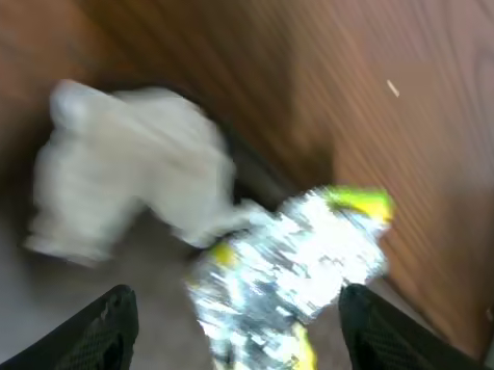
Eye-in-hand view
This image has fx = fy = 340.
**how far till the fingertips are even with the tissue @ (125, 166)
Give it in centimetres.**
2.3cm

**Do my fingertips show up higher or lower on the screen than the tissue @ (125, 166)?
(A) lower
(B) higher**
A

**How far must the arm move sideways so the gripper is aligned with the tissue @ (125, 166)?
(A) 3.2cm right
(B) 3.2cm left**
B

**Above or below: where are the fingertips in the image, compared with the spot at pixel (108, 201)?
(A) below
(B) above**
A

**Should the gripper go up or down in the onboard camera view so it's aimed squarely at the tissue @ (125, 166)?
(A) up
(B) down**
A

